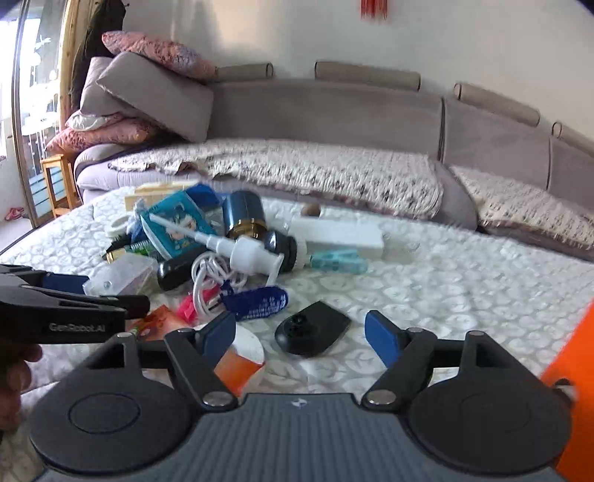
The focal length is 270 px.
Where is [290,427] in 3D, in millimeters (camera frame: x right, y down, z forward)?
(-2, 35, 48)

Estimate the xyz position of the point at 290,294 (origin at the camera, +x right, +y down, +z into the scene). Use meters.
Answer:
(-0.009, 0.035, 0.232)

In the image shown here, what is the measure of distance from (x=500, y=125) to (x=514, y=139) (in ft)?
0.402

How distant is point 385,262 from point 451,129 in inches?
53.00

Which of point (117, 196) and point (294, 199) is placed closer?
point (117, 196)

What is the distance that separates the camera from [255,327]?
195 mm

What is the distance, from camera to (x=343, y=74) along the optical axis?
1248mm

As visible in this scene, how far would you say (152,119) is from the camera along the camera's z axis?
1098 mm

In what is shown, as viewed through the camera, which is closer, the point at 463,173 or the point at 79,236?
the point at 79,236

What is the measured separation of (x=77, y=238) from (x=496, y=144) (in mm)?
1738

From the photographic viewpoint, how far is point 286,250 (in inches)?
9.56

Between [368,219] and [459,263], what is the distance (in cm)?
13.7

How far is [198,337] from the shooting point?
95 millimetres

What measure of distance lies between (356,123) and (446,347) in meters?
1.450

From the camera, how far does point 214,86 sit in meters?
1.381

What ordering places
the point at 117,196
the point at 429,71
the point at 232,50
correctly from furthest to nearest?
the point at 232,50, the point at 429,71, the point at 117,196

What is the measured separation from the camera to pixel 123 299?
157mm

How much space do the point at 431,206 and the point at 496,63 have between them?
1.281m

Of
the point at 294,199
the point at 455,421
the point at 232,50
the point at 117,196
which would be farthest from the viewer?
the point at 232,50

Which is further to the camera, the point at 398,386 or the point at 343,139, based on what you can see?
the point at 343,139

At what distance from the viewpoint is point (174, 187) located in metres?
0.379

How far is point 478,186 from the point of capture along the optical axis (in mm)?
854

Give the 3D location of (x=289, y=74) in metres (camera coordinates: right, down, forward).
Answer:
(-0.067, -1.033, 1.360)
